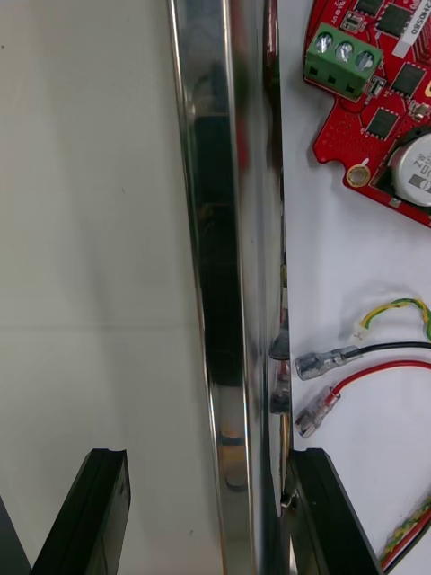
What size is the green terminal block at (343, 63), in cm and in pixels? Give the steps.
True size ≈ 1.5 cm
Edges: (309, 47), (370, 77)
Apparent size = sqrt((370 - 309)^2 + (77 - 47)^2) = 68 px
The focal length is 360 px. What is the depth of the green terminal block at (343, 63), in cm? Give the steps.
Depth = focal length * true size / apparent size = 360 * 1.5 / 68 = 7.9 cm
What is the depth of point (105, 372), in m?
0.145
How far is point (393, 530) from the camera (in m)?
0.155
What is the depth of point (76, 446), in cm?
16.5
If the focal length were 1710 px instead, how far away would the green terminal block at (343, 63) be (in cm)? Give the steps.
Depth = focal length * true size / apparent size = 1710 * 1.5 / 68 = 37.7 cm
